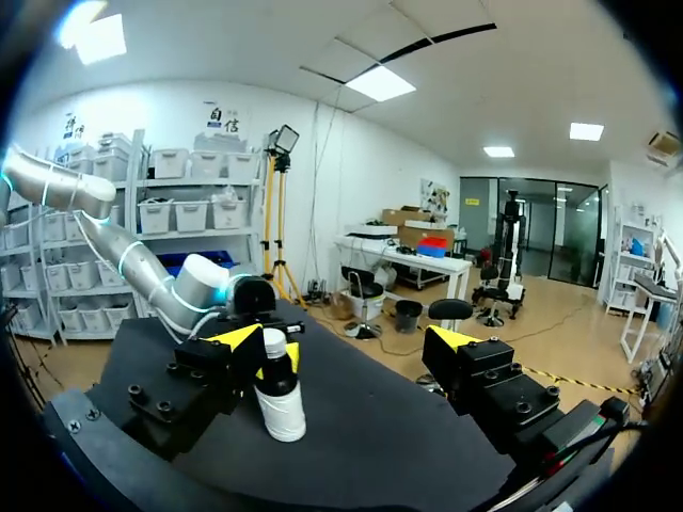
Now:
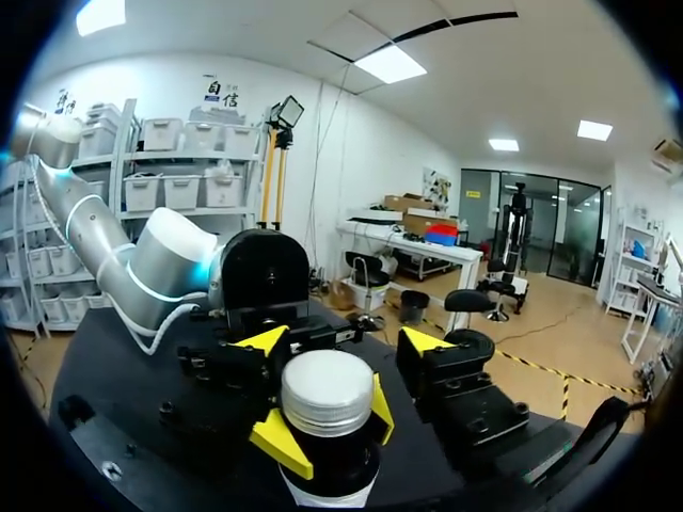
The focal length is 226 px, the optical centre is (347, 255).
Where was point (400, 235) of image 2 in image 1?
[394, 248]
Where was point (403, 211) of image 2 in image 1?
[399, 225]
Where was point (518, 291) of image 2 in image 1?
[512, 297]
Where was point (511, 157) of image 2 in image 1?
[508, 163]
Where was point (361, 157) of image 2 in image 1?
[358, 173]
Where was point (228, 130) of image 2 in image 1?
[231, 158]
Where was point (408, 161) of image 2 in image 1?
[404, 174]
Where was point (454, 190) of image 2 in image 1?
[453, 199]
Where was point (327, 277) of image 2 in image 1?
[328, 289]
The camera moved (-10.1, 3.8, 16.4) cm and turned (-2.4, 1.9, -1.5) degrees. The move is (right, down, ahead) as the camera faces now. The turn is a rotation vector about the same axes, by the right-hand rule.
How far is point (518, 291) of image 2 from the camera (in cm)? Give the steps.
In image 1: (512, 297)
Lens distortion: too large to triangulate
Depth: about 208.4 cm
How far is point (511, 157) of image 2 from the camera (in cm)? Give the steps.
In image 1: (508, 163)
Lens distortion: too large to triangulate
Depth: about 350.0 cm
